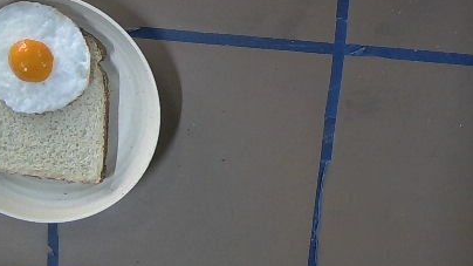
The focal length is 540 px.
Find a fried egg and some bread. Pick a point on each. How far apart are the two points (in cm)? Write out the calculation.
Fried egg: pixel (33, 59), depth ~ 44.2 cm
Bread: pixel (62, 143), depth ~ 47.0 cm
Gap in the image plane ~ 7.1 cm
Depth gap = 47.0 - 44.2 = 2.8 cm
Straight-line distance = sqrt(gap in the image plane**2 + depth gap**2) = sqrt(7.1**2 + 2.8**2) = 7.6 cm
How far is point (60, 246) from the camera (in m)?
0.507
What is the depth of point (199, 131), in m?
0.488
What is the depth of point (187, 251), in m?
0.510
